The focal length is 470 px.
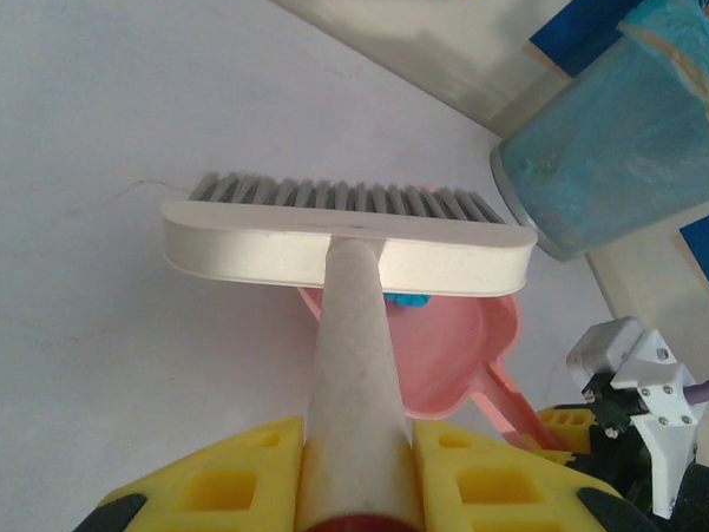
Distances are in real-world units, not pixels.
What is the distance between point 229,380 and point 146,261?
0.085m

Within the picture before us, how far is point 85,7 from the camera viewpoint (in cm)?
33.3

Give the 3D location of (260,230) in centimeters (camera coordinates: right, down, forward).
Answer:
(-3.5, -1.3, 17.3)

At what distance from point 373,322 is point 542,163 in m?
0.564

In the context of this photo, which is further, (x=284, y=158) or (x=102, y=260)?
(x=284, y=158)

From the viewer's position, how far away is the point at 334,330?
120mm

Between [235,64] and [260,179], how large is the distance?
0.785 ft

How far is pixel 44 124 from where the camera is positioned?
0.887 ft

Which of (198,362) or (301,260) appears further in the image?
(198,362)

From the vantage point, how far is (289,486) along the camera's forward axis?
71 millimetres

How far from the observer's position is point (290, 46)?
485 mm

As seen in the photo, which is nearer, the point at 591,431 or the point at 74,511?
the point at 74,511

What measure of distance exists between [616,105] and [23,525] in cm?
63.4

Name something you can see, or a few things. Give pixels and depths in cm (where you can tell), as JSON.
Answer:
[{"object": "blue-lined waste bin", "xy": [627, 140], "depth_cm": 53.3}, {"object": "pink dustpan", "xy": [448, 353]}, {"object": "brush", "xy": [348, 241], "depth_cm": 17.3}]

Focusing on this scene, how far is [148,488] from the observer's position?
68 mm

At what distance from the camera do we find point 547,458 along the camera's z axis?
0.844 feet

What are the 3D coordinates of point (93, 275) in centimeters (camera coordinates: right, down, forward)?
(-14.0, 0.5, 24.8)

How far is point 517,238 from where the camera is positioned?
187 mm
